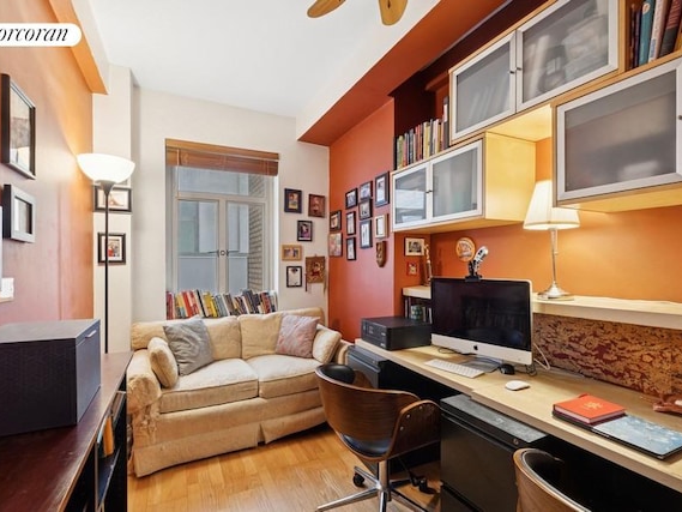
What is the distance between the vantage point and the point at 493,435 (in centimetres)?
131

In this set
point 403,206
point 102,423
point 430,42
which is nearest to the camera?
point 102,423

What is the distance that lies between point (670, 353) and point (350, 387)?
131cm

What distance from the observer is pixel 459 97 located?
194 centimetres

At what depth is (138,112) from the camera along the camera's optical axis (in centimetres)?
303

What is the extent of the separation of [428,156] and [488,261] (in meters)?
0.79

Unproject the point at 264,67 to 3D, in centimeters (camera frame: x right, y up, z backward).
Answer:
(-63, 153, -276)

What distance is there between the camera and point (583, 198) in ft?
4.39

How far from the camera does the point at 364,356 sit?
2.23 m

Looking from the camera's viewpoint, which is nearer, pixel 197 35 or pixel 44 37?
pixel 44 37

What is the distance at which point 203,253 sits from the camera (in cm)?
343

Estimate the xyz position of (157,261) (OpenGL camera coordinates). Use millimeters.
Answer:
(-1665, -55, -3045)

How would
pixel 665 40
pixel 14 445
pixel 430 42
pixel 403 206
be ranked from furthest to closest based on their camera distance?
pixel 403 206 → pixel 430 42 → pixel 665 40 → pixel 14 445

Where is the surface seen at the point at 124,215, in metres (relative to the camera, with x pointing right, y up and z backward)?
(-1.83, 0.34, -2.83)

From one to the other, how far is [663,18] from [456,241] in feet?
4.95

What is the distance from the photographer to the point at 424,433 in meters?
1.65

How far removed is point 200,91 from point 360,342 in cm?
267

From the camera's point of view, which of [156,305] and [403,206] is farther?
[156,305]

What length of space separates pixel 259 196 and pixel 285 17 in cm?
186

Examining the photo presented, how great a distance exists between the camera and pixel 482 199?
5.92 ft

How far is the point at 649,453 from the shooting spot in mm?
962

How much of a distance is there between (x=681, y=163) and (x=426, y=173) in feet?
4.17

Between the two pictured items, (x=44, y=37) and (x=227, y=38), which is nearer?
(x=44, y=37)
